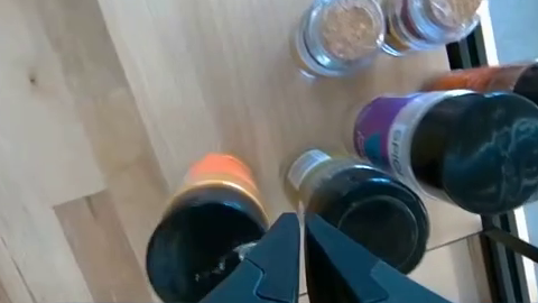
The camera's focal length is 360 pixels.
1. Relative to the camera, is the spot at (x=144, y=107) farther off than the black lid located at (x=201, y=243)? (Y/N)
Y
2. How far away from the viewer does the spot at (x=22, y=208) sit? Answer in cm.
26.5 centimetres
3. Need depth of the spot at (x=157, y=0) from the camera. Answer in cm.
21.3 centimetres
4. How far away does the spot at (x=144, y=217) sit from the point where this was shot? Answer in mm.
274 millimetres
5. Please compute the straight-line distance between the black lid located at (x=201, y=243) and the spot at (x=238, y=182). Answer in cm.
4.2 centimetres
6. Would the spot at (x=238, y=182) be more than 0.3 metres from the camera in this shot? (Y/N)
N
